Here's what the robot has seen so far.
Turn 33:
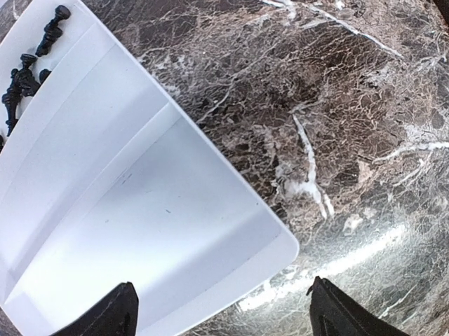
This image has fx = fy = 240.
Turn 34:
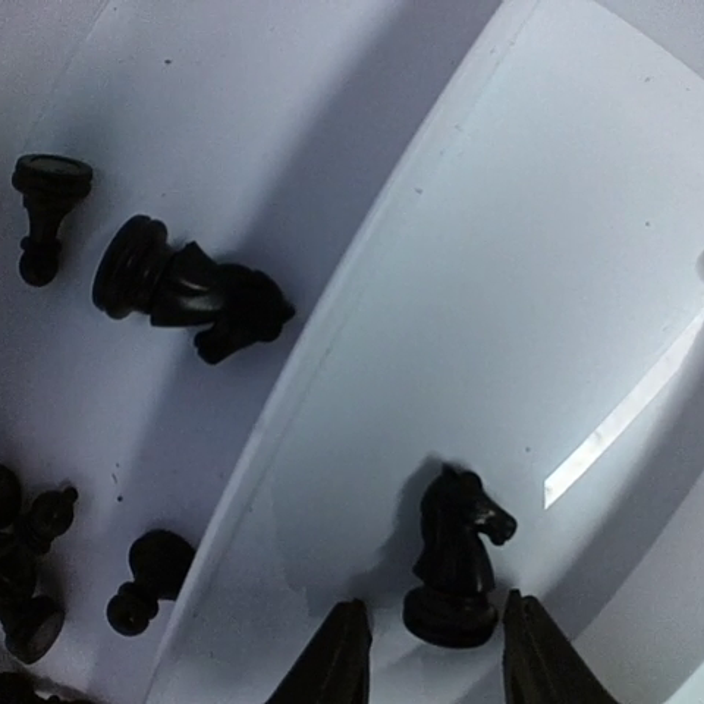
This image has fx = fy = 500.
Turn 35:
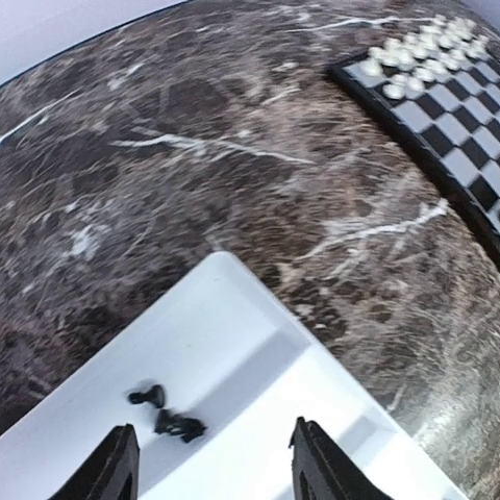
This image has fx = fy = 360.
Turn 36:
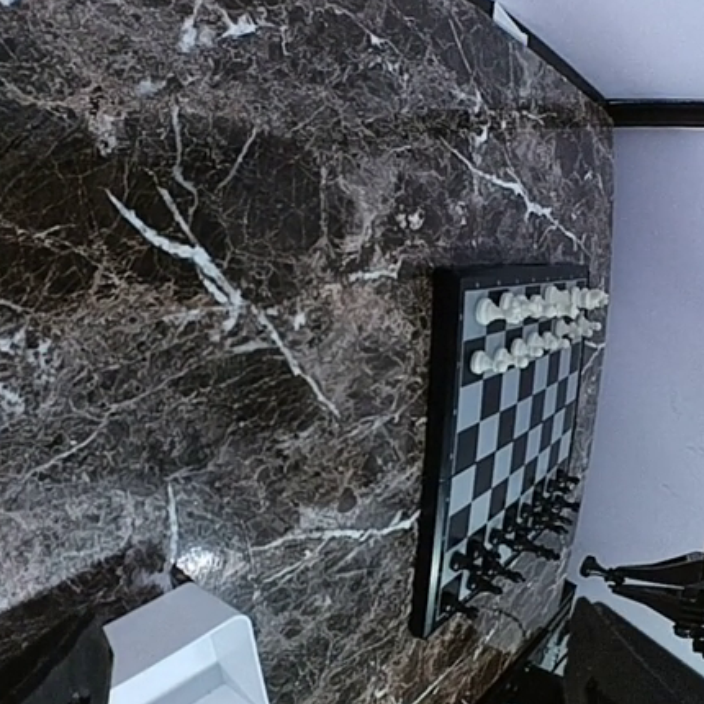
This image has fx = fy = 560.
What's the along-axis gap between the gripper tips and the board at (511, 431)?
For the fingertips to be even with the board at (511, 431), the arm must advance 12.3 in.
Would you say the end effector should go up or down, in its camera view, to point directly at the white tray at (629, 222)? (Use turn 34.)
To point right at the white tray at (629, 222), the image-frame shift for the gripper is up.
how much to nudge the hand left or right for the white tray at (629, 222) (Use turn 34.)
The side offset from the fingertips to the white tray at (629, 222) works out to 1.3 in to the right.
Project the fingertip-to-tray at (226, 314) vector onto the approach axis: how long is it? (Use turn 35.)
The axial distance from the jaws to the tray at (226, 314) is 5.3 in.
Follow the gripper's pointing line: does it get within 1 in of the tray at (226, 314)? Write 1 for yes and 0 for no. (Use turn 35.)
0
